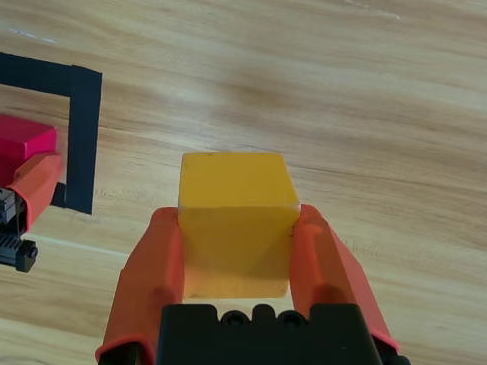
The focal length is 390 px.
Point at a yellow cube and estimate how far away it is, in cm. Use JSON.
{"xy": [240, 209], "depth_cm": 12.7}
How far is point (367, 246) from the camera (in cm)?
28.3
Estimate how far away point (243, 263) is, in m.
0.141
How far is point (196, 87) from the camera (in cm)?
24.6
